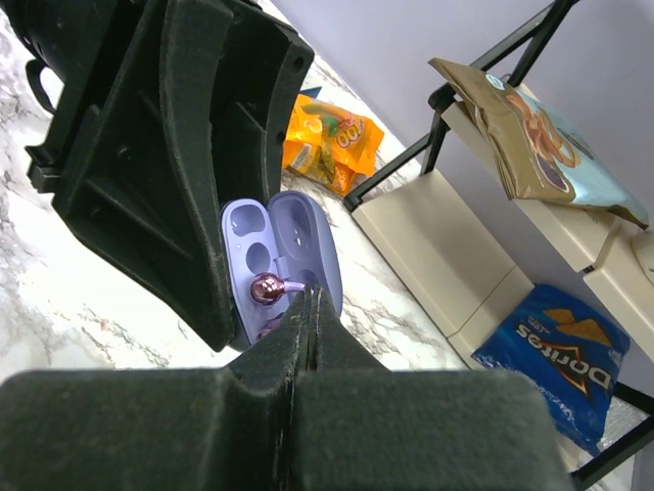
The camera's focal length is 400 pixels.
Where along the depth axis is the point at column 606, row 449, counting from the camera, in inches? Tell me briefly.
The point at column 606, row 449 sits 21.4 inches from the camera.
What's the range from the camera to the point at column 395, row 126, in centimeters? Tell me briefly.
Along the camera's viewing axis, the point at column 395, row 126 is 80.4 centimeters out.
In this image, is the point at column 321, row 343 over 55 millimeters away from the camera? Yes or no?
Yes
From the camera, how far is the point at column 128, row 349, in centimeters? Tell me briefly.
The depth of the point at column 128, row 349 is 38.0 centimeters.
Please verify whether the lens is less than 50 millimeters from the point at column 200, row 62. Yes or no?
No
